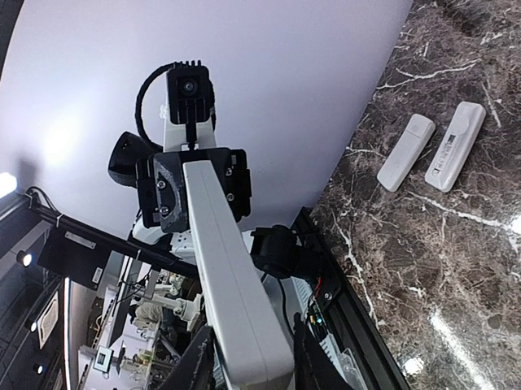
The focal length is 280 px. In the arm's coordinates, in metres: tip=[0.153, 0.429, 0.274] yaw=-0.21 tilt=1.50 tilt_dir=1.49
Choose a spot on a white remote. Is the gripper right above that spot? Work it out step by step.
White remote: pixel (417, 134)
Going straight down, the gripper lands at: (501, 355)
Gap right in the image ≈ 0.085 m (measured in the arm's xy plane; from this camera angle, the point appears left of the landing spot)
Gap up in the image ≈ 0.321 m
Image right, in the arm's axes = (cos(yaw), sin(yaw)) = (cos(-0.21), sin(-0.21)) = (0.978, -0.208)
Image up, in the arm's axes = (-sin(yaw), cos(yaw)) = (0.208, 0.978)
Move = gap right × image right + gap up × image up = 0.085 × (0.978, -0.208) + 0.321 × (0.208, 0.978) = (0.150, 0.296) m
New position = tip + move = (0.153, 0.429) + (0.150, 0.296) = (0.303, 0.725) m
Distance to move = √(0.150² + 0.296²) = 0.332 m
Lined up (within 0.02 m)? 0.332 ≥ 0.02, so no
